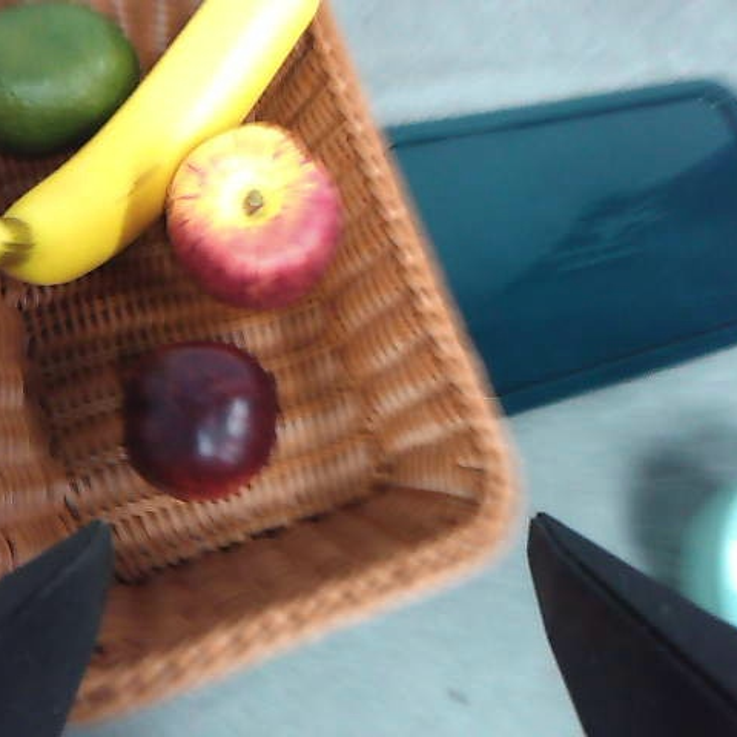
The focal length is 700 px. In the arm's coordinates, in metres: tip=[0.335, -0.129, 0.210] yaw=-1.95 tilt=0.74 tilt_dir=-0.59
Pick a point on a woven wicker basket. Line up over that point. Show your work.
Woven wicker basket: at (381, 498)
Where the gripper would land: (253, 587)
Gap right in the picture ≈ 0.058 m
Gap up in the picture ≈ 0.039 m
Picture right, in the arm's axes = (cos(yaw), sin(yaw)) = (cos(-1.95), sin(-1.95)) = (-0.370, -0.929)
Picture up, in the arm's axes = (-sin(yaw), cos(yaw)) = (0.929, -0.370)
Move = gap right · picture right + gap up · picture up = 0.058 · (-0.370, -0.929) + 0.039 · (0.929, -0.370) = (0.015, -0.068) m
New position = tip + move = (0.335, -0.129) + (0.015, -0.068) = (0.350, -0.197) m
Distance to move = √(0.015² + (-0.068)²) = 0.070 m
Already lined up (within 0.02 m)? 0.070 ≥ 0.02, so no
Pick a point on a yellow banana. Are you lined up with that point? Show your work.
Yellow banana: at (102, 198)
Where the gripper would land: (253, 587)
Gap right in the picture ≈ -0.064 m
Gap up in the picture ≈ 0.142 m
Picture right, in the arm's axes = (cos(yaw), sin(yaw)) = (cos(-1.95), sin(-1.95)) = (-0.370, -0.929)
Picture up, in the arm's axes = (-sin(yaw), cos(yaw)) = (0.929, -0.370)
Move = gap right · picture right + gap up · picture up = -0.064 · (-0.370, -0.929) + 0.142 · (0.929, -0.370) = (0.156, 0.007) m
New position = tip + move = (0.335, -0.129) + (0.156, 0.007) = (0.491, -0.122) m
Distance to move = √(0.156² + 0.007²) = 0.156 m
Lined up (within 0.02 m)? 0.156 ≥ 0.02, so no
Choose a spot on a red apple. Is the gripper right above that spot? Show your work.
Red apple: at (255, 208)
Where the gripper would land: (253, 587)
Gap right in the picture ≈ -0.007 m
Gap up in the picture ≈ 0.135 m
Picture right, in the arm's axes = (cos(yaw), sin(yaw)) = (cos(-1.95), sin(-1.95)) = (-0.370, -0.929)
Picture up, in the arm's axes = (-sin(yaw), cos(yaw)) = (0.929, -0.370)
Move = gap right · picture right + gap up · picture up = -0.007 · (-0.370, -0.929) + 0.135 · (0.929, -0.370) = (0.128, -0.043) m
New position = tip + move = (0.335, -0.129) + (0.128, -0.043) = (0.463, -0.172) m
Distance to move = √(0.128² + (-0.043)²) = 0.135 m
Lined up (within 0.02 m)? 0.135 ≥ 0.02, so no
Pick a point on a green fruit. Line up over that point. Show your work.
Green fruit: at (37, 76)
Where the gripper would land: (253, 587)
Gap right in the picture ≈ -0.093 m
Gap up in the picture ≈ 0.191 m
Picture right, in the arm's axes = (cos(yaw), sin(yaw)) = (cos(-1.95), sin(-1.95)) = (-0.370, -0.929)
Picture up, in the arm's axes = (-sin(yaw), cos(yaw)) = (0.929, -0.370)
Move = gap right · picture right + gap up · picture up = -0.093 · (-0.370, -0.929) + 0.191 · (0.929, -0.370) = (0.212, 0.016) m
New position = tip + move = (0.335, -0.129) + (0.212, 0.016) = (0.547, -0.113) m
Distance to move = √(0.212² + 0.016²) = 0.213 m
Already lined up (within 0.02 m)? 0.213 ≥ 0.02, so no
